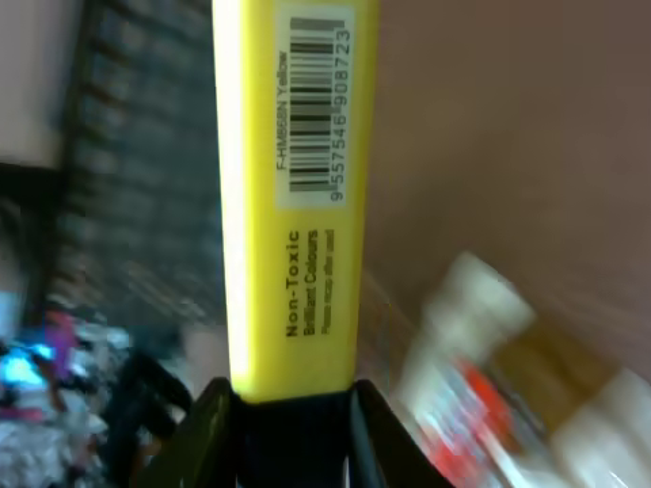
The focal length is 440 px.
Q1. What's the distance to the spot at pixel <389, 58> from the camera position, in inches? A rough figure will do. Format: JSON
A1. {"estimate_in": 17}

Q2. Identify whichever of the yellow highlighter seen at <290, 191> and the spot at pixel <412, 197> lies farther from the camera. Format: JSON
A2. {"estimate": "spot at pixel <412, 197>"}

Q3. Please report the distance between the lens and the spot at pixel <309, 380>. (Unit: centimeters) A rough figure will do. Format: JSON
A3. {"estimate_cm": 8}

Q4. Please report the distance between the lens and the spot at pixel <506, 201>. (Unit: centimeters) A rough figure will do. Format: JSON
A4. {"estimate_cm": 28}

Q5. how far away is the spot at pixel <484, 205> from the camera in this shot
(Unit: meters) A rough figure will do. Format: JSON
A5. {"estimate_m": 0.30}

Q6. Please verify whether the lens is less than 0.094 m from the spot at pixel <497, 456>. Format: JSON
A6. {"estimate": false}

